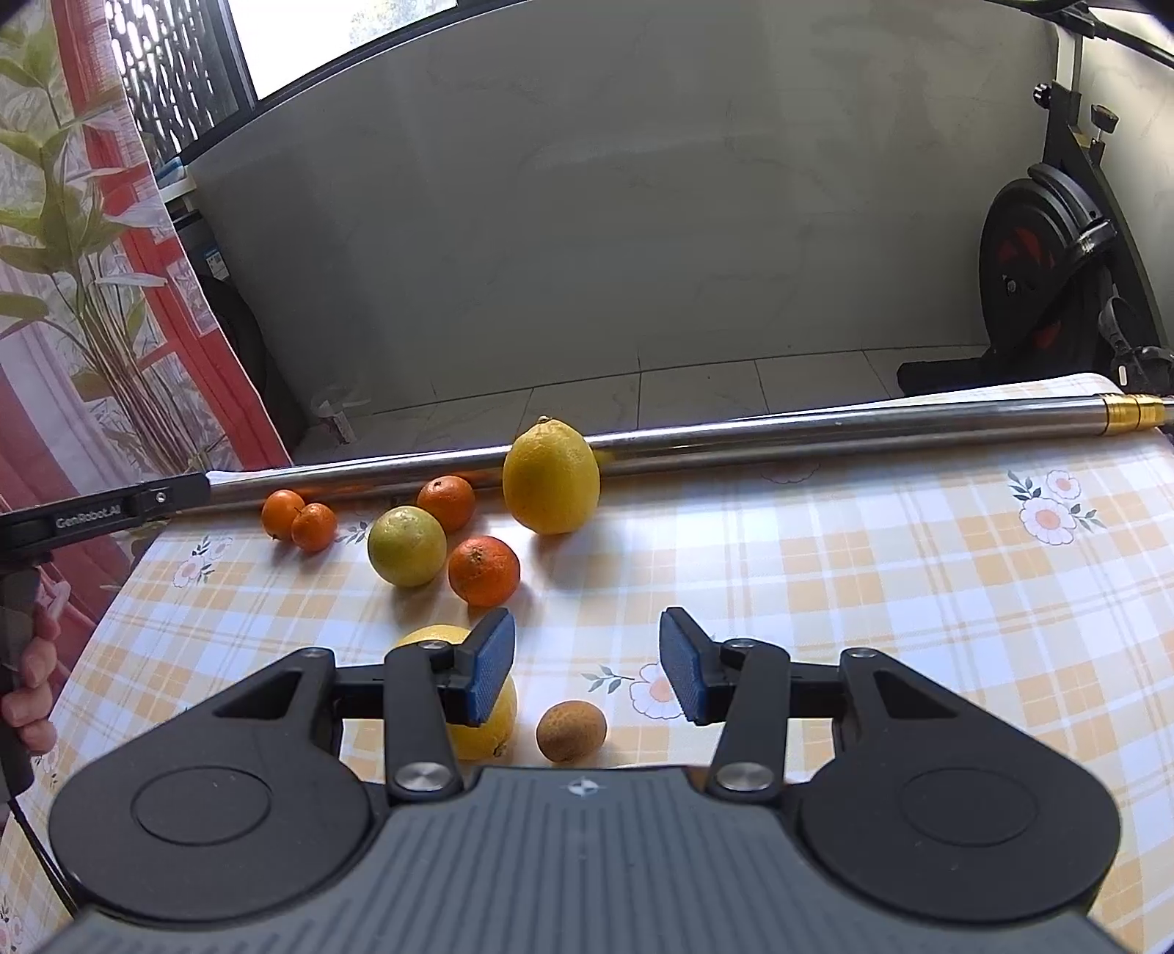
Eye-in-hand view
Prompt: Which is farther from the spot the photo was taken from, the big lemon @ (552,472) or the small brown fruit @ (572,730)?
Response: The big lemon.

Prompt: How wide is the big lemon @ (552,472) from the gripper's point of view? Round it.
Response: 6 cm.

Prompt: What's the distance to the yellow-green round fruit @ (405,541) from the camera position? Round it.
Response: 30 cm.

